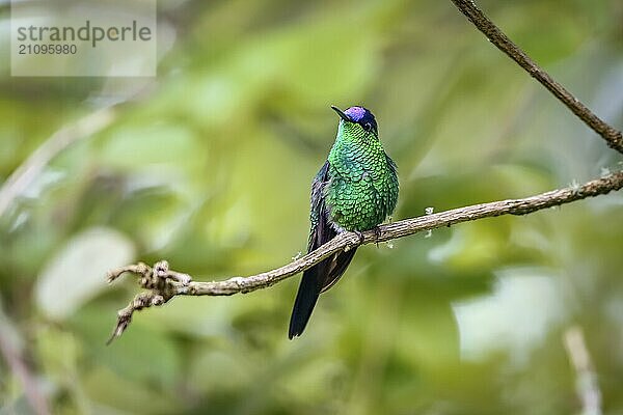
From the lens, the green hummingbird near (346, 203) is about 567 mm away.
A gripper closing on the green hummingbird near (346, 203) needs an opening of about 32 mm.
